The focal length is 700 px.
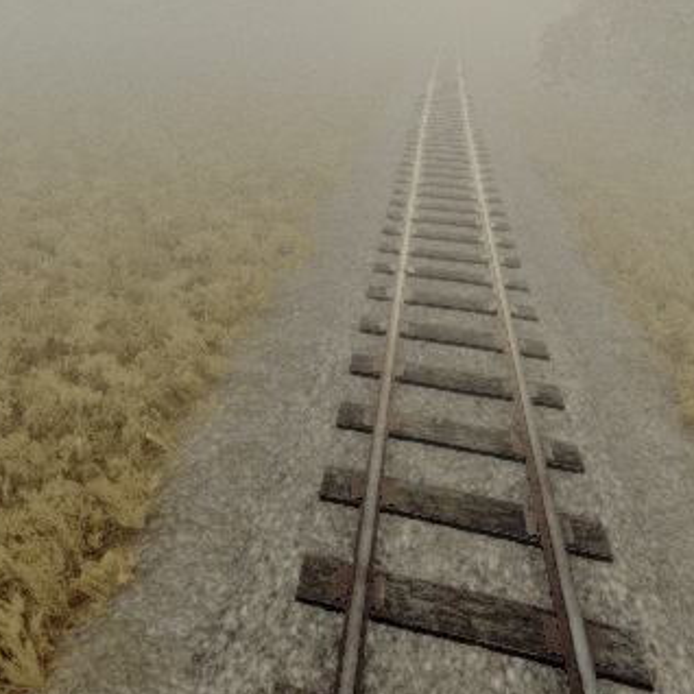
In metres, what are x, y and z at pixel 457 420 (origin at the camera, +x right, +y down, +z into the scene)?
(1.17, 0.75, 8.53)

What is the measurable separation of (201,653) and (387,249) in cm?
897

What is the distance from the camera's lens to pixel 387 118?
2837 cm

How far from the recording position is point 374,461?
7.25m

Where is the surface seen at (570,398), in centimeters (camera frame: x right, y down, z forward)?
(258, 52, 927)

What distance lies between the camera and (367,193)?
17602mm

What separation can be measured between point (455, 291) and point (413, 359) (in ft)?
8.59

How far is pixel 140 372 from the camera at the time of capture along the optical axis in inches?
389

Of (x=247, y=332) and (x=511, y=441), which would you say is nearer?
(x=511, y=441)

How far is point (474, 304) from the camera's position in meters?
11.4

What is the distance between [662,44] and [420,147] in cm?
1392

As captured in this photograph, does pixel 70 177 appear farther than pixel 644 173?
No

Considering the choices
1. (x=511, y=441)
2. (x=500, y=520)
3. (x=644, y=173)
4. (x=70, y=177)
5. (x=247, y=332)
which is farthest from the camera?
(x=644, y=173)

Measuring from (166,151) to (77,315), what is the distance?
453 inches

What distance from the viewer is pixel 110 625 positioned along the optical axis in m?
5.63

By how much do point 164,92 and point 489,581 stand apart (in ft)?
103

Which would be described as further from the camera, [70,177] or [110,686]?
[70,177]

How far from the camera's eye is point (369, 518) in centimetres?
653

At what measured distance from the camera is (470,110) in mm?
30344

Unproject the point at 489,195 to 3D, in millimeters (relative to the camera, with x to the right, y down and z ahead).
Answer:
(3387, -3799, 17655)

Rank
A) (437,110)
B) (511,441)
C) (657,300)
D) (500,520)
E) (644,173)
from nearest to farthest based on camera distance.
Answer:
(500,520) < (511,441) < (657,300) < (644,173) < (437,110)
